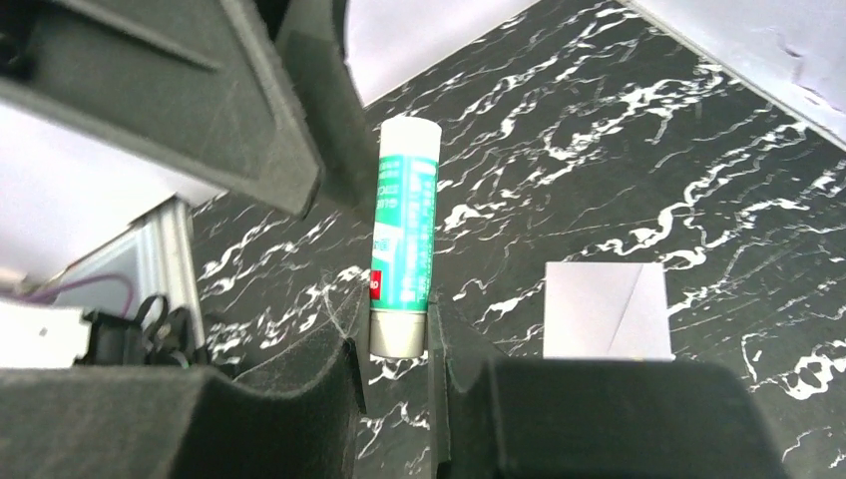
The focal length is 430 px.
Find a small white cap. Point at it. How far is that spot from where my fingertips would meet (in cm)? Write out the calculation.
Where the fingertips would meet: at (400, 295), depth ≈ 14.9 cm
Small white cap: at (409, 134), depth ≈ 13.4 cm
Forward = object depth - fingertip depth = 13.4 - 14.9 = -1.5 cm
Right of the fingertips ≈ 0.3 cm
Down from the fingertips ≈ -5.1 cm
Straight-line distance = √(forward² + right² + down²) = √((-1.5)² + 0.3² + (-5.1)²) = 5.3 cm
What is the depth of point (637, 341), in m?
0.39
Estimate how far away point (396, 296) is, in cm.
12.8
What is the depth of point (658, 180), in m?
0.46
